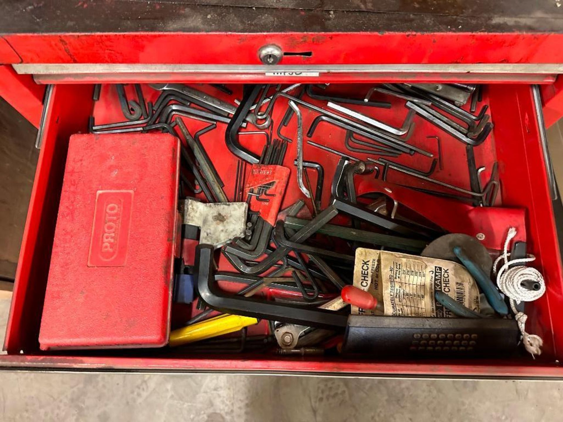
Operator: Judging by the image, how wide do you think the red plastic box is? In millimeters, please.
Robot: 138 millimetres
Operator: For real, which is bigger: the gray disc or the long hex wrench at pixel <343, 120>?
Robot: The long hex wrench
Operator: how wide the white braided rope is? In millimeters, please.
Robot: 49 millimetres
